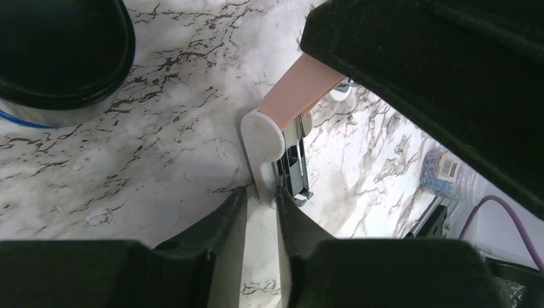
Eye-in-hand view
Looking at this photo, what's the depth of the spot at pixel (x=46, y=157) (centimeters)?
9.4 centimeters
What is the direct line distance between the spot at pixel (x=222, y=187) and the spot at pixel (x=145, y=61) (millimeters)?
68 millimeters
